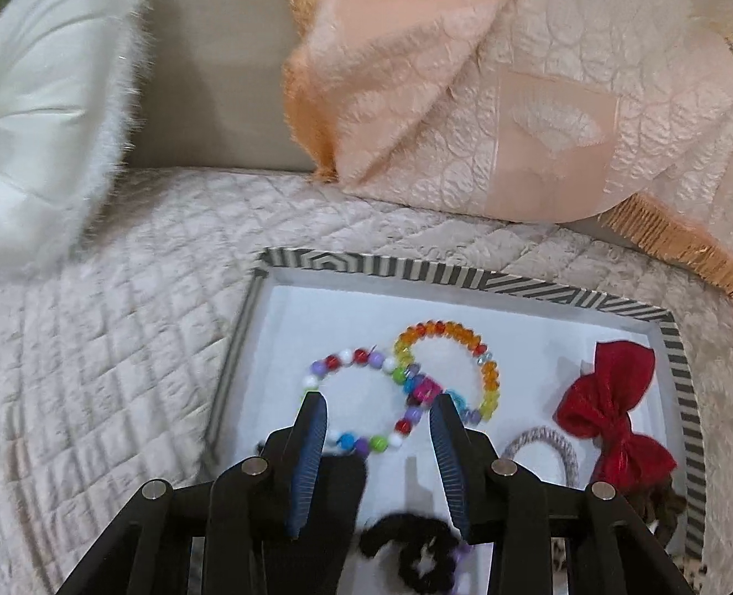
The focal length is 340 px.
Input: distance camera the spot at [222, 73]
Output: About 26.9 cm.
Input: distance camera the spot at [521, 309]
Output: About 22.7 cm.
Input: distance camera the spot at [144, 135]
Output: About 31.8 cm.
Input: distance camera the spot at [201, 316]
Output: About 22.7 cm.
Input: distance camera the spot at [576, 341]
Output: About 22.0 cm.
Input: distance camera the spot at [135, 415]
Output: About 18.3 cm.
